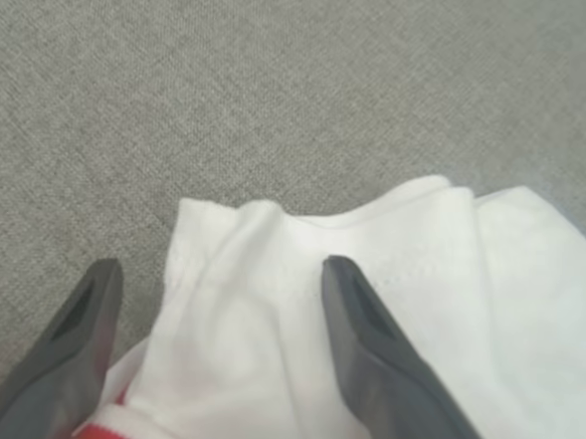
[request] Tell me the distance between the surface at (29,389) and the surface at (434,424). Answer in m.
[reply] 0.057
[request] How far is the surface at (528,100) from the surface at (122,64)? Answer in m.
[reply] 0.120
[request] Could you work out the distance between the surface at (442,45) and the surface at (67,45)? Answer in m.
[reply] 0.112
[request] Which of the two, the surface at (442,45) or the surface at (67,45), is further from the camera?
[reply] surface at (442,45)
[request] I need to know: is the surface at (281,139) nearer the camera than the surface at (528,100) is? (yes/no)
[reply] yes
